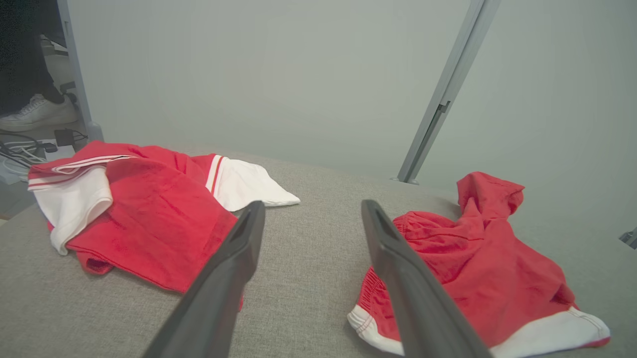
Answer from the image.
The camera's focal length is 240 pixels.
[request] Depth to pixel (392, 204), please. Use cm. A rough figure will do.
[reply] 39 centimeters
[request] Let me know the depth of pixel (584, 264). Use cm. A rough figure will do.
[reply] 36 centimeters
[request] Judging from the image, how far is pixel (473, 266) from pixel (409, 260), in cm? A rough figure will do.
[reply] 20 centimeters
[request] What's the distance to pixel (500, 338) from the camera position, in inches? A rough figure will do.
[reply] 8 inches
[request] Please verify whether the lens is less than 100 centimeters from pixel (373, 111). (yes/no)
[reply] yes
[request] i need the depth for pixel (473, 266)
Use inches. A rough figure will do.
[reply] 9 inches
